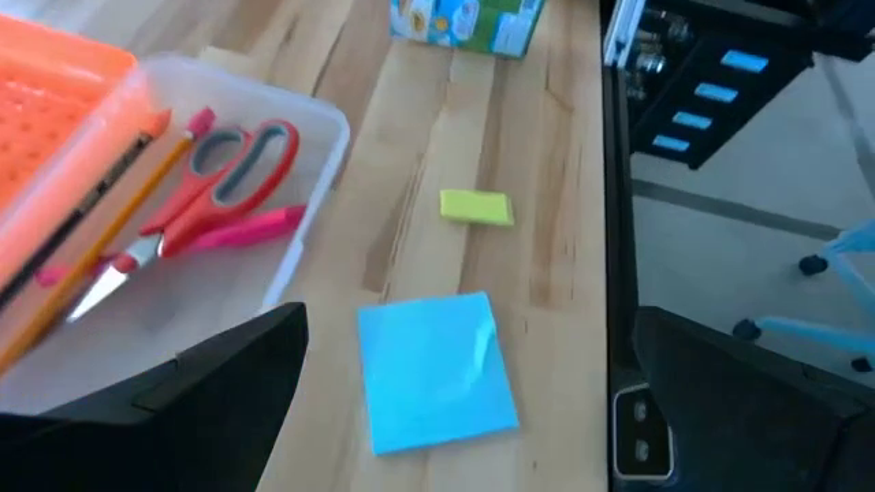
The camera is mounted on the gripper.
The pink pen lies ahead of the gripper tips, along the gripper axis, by 140 millimeters.
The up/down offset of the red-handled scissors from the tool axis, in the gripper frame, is 9 millimeters up.
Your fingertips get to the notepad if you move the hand 13 millimeters left, 88 millimeters down and 106 millimeters forward.
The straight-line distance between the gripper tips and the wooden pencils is 243 millimeters.
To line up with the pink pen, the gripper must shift left.
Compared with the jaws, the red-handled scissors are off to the left.
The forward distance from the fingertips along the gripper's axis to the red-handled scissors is 169 millimeters.
